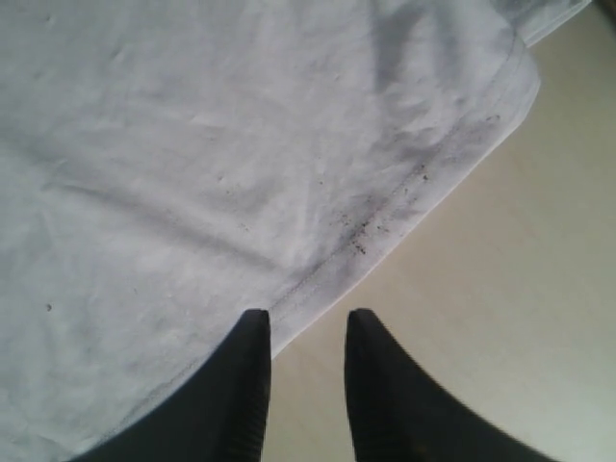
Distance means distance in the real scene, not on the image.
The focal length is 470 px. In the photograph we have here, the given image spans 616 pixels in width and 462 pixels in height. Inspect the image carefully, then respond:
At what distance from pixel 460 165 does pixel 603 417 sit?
0.549ft

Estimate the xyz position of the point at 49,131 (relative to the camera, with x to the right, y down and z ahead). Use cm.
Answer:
(-12.0, -3.8, 22.5)

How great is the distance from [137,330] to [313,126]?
0.136 meters

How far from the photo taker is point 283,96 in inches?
9.09

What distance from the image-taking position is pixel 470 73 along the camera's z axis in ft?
0.773

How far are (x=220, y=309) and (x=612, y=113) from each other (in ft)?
0.734

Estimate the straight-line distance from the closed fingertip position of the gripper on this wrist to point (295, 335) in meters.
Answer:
0.131

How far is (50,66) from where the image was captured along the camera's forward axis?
0.724 feet

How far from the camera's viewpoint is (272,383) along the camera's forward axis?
0.251 metres

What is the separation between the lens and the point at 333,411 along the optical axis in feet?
0.841

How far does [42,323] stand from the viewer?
23.8 cm

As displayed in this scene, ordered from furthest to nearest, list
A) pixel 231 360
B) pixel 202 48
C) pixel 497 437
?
pixel 202 48 → pixel 231 360 → pixel 497 437

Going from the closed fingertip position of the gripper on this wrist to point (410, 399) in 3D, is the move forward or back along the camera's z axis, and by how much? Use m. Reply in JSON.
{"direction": "back", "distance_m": 0.043}

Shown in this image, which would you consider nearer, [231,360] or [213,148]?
[231,360]

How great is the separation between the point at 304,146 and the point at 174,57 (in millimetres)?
74

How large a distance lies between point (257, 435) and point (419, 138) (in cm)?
17.5

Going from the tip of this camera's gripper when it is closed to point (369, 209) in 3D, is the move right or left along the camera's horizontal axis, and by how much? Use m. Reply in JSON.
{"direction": "right", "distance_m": 0.031}

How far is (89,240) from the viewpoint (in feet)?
0.768

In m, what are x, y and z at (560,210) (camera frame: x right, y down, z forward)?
(0.133, -0.001, 0.249)

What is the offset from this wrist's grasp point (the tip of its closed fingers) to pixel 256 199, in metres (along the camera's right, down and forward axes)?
(-0.026, -0.040, 0.117)

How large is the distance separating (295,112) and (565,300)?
0.175 metres

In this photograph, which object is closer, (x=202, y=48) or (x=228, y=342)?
(x=228, y=342)

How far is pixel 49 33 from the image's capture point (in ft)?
0.715

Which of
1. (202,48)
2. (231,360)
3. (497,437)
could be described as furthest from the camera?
(202,48)

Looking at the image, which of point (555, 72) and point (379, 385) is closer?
point (379, 385)

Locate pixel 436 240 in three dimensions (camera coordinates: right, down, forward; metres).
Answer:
(0.068, 0.014, 0.247)

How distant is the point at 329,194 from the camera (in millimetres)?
239
